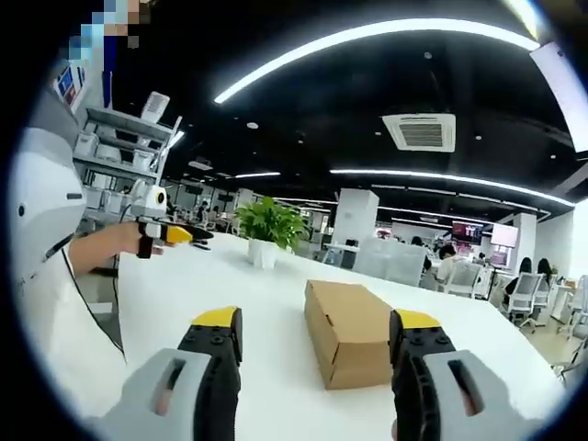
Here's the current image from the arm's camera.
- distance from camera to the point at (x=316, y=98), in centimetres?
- In this image, the depth of the point at (x=316, y=98) is roughly 229.7 cm.
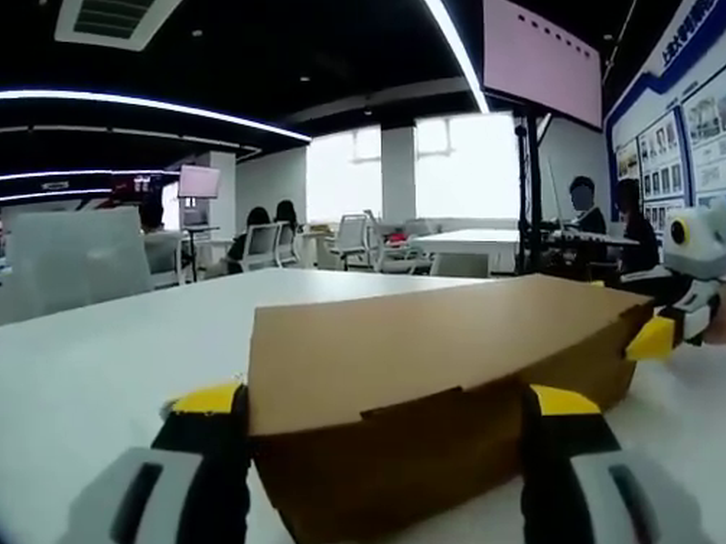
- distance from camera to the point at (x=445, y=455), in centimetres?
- In this image, the depth of the point at (x=445, y=455) is roughly 11.0 cm.
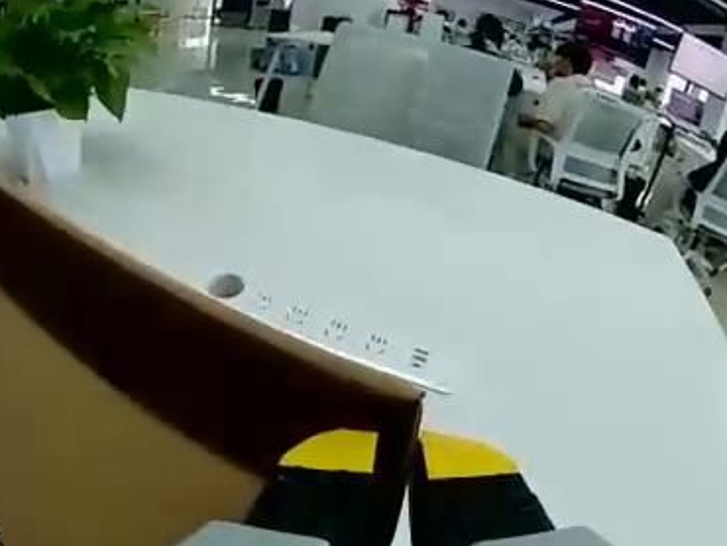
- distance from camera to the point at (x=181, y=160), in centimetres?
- In this image, the depth of the point at (x=181, y=160) is roughly 66.4 cm.
